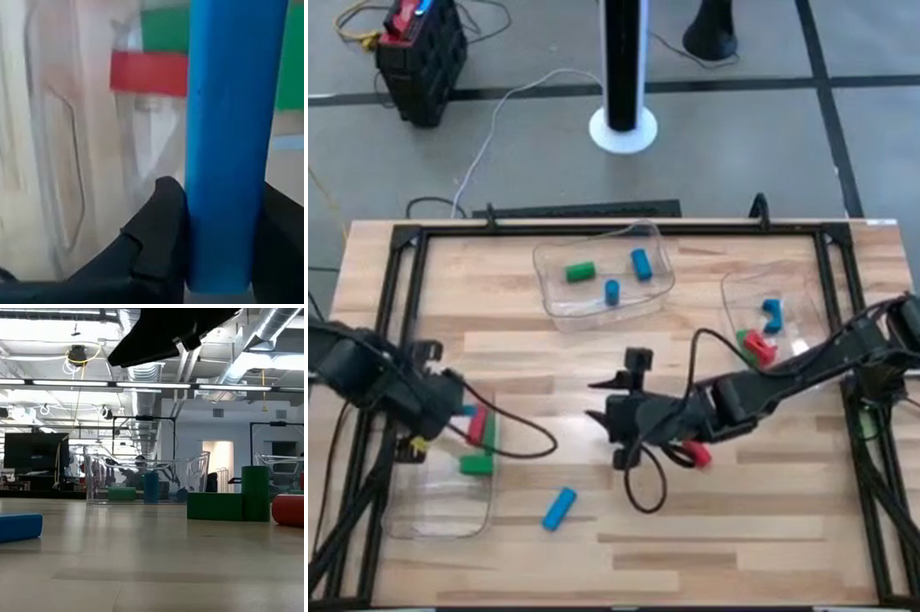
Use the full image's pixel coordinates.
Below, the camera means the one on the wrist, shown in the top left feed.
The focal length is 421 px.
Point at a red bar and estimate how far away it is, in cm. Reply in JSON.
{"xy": [147, 73], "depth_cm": 24.8}
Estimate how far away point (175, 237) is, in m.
0.073
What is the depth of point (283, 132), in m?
0.268
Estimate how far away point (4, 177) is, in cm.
28.5
